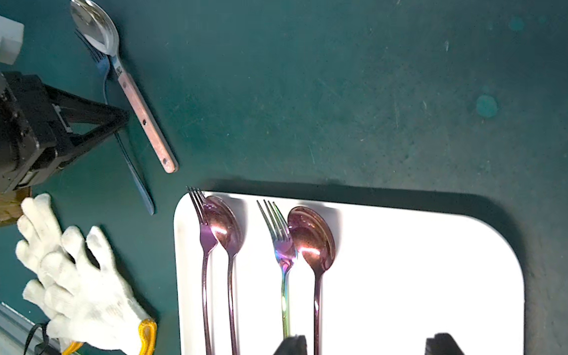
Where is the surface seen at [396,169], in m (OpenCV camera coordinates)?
(0.080, -0.005, 0.224)

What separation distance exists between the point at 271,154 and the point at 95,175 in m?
0.281

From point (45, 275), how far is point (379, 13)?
58.0cm

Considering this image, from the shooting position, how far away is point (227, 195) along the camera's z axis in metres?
0.320

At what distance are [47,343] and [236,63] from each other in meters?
0.535

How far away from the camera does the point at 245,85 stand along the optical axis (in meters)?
0.306

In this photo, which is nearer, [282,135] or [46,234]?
[282,135]

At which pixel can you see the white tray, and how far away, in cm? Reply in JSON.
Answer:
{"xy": [450, 274], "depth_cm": 20.2}

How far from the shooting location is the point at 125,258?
44.8 centimetres

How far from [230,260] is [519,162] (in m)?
0.252

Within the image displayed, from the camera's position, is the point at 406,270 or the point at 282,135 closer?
the point at 406,270

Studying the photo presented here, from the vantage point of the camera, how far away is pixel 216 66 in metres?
0.328

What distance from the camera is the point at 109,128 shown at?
0.386m

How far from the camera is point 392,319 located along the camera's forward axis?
23.2cm

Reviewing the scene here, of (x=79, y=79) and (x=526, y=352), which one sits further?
(x=79, y=79)

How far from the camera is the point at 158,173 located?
0.395 metres

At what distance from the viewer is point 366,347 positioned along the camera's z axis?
0.248m

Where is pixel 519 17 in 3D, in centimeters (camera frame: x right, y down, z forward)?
(13.6, -8.7, 16.8)
